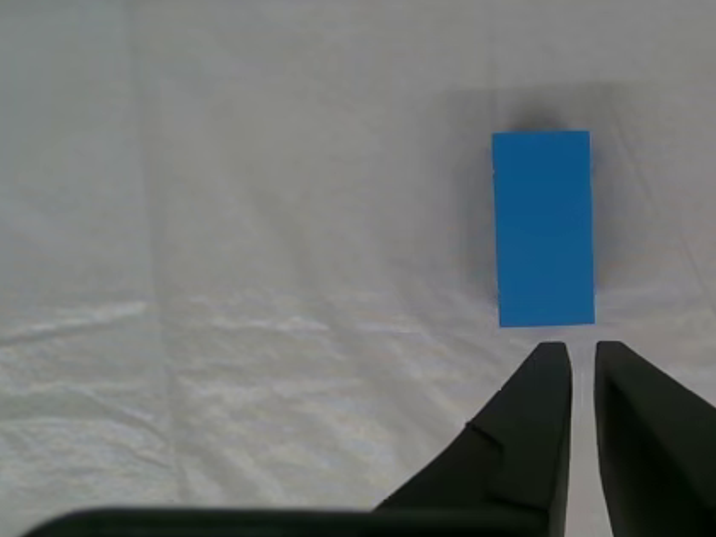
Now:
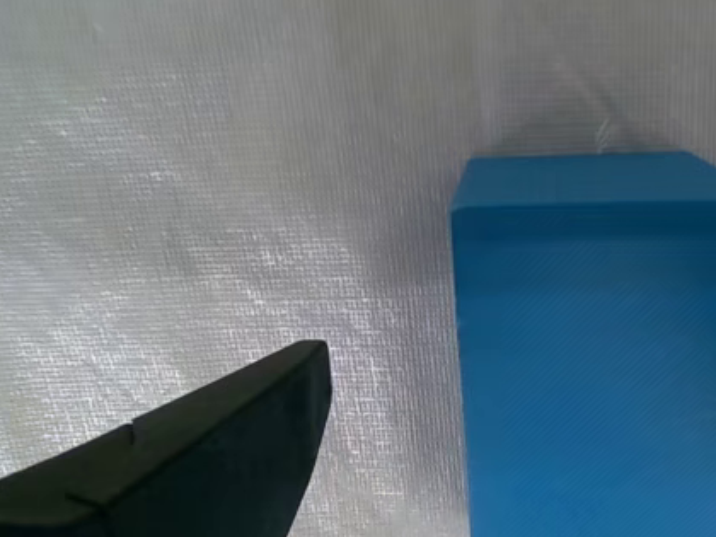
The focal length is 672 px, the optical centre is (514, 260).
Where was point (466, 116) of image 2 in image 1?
[493, 124]
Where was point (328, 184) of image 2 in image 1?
[440, 150]
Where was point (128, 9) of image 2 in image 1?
[371, 85]
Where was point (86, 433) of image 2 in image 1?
[329, 259]
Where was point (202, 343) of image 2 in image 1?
[383, 216]
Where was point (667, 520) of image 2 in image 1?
[565, 246]
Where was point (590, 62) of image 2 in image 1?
[539, 103]
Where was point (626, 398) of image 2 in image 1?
[548, 198]
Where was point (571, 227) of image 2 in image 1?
[528, 140]
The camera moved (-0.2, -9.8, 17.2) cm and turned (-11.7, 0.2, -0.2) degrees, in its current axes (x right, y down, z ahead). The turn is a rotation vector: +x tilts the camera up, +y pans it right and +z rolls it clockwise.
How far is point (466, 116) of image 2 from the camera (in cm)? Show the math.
Same point in image 1: (493, 124)
Lens distortion: small
With the camera's turn undone = (493, 124) rotated by (11.7, -0.2, 0.2) degrees = (490, -27)
Disparity in y = -27 - 116 = -143 px
Pixels from centre = -27 - 260 = -287 px
Depth = (focal length * move down - pixels from centre * move ahead) / disparity = (672 * (-9.8) - (-287) * 17.2) / (-143) = (-6585.6 - (-4936.4)) / (-143) = -1649.2 / (-143) = 11.5 cm
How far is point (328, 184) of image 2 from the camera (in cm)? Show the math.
Same point in image 1: (440, 150)
Lens distortion: small
With the camera's turn undone = (440, 150) rotated by (11.7, -0.2, 0.2) degrees = (434, 2)
Disparity in y = 2 - 184 = -182 px
Pixels from centre = 2 - 260 = -258 px
Depth = (focal length * move down - pixels from centre * move ahead) / disparity = (672 * (-9.8) - (-258) * 17.2) / (-182) = (-6585.6 - (-4437.6)) / (-182) = -2148 / (-182) = 11.8 cm
